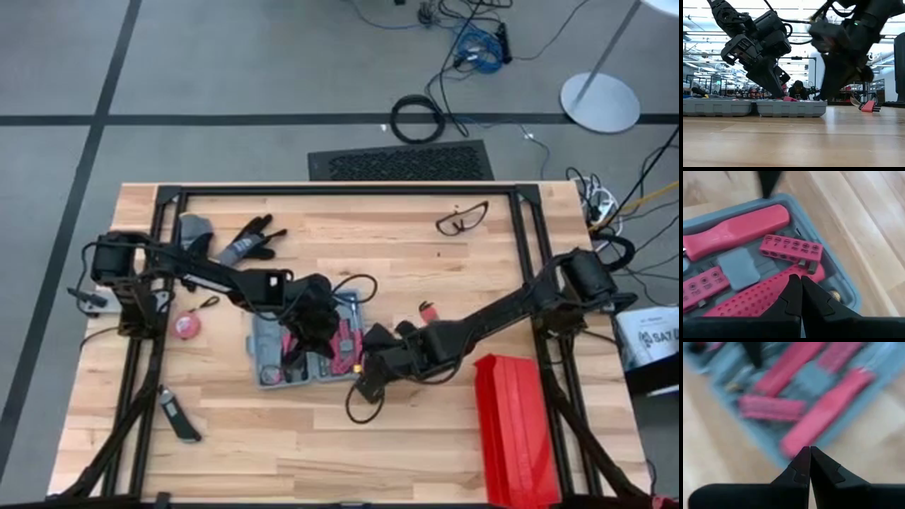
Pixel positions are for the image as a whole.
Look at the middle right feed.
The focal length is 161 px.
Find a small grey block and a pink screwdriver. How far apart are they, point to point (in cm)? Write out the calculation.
Small grey block: at (739, 266), depth ≈ 12.4 cm
Pink screwdriver: at (737, 229), depth ≈ 12.9 cm
Offset across the image ≈ 2.9 cm
Depth offset = 12.9 − 12.4 = 0.5 cm
Total distance = √(offset across the image² + depth offset²) = √(2.9² + 0.5²) = 2.9 cm
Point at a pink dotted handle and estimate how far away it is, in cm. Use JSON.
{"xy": [751, 299], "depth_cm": 11.4}
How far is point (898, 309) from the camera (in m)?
0.166
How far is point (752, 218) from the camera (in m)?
0.136
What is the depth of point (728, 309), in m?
0.108
